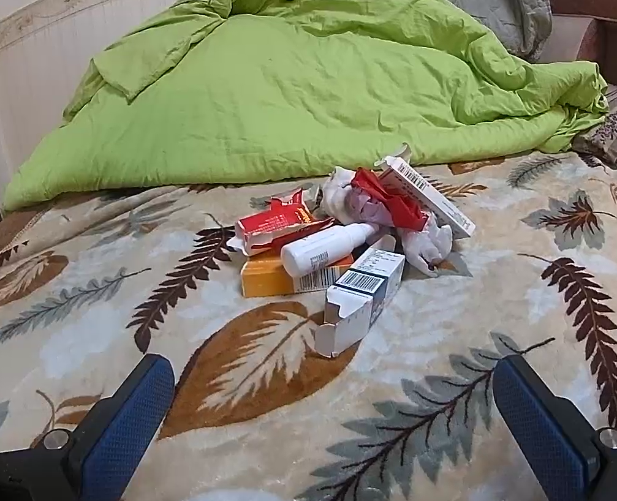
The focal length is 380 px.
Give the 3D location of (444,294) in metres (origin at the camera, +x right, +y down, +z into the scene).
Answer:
(0.119, 0.039, 0.315)

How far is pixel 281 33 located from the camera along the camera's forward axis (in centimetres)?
74.6

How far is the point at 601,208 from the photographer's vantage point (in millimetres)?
408

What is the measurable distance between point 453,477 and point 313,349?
13.8cm

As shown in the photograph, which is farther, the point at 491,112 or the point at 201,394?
the point at 491,112

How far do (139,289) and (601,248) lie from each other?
509 millimetres

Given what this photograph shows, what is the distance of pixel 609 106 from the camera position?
23.98 inches

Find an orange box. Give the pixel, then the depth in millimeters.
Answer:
[275, 278], 340 millimeters

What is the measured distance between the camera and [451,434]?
7.55 inches

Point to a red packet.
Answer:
(275,223)

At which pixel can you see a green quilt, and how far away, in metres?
[306, 86], 0.667 metres

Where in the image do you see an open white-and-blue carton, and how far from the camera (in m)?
(364, 297), 0.268 m

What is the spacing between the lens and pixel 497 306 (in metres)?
0.287

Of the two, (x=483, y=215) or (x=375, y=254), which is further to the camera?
(x=483, y=215)

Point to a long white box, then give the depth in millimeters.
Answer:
(434,196), 355 millimeters

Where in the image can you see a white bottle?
(327, 248)

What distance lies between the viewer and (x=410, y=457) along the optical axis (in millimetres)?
185

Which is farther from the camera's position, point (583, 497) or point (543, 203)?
point (543, 203)

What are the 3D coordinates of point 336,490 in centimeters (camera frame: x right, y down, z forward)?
(1.3, 13.0, 17.4)

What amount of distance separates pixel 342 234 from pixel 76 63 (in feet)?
3.342

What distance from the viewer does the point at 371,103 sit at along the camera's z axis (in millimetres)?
669

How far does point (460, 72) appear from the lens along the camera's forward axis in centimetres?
70.5

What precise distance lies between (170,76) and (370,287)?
1.985 feet
